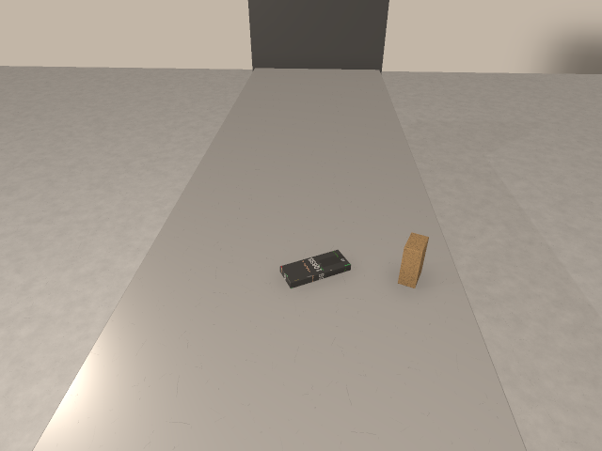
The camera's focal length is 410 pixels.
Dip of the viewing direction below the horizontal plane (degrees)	35°
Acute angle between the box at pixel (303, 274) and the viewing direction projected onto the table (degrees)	66°
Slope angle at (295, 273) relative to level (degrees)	0°
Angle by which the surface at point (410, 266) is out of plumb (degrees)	0°
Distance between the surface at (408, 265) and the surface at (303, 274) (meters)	0.169 meters
